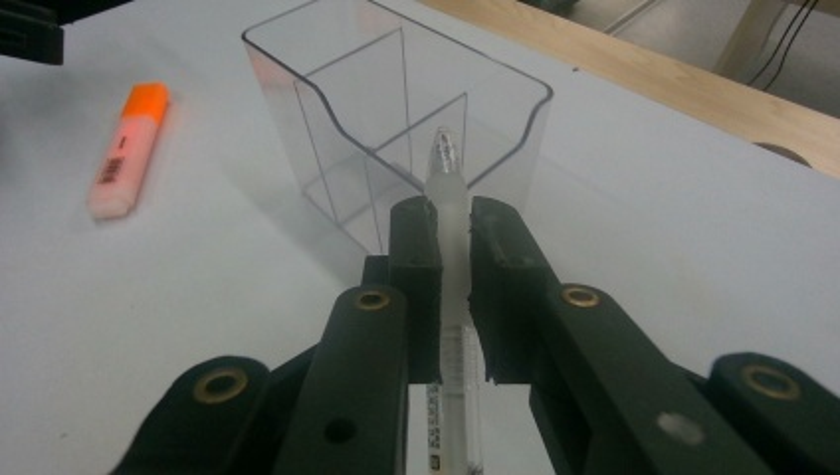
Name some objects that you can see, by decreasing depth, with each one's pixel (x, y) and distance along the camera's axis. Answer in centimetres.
orange highlighter: [115, 189]; 25.7 cm
clear plastic pen holder: [359, 95]; 22.5 cm

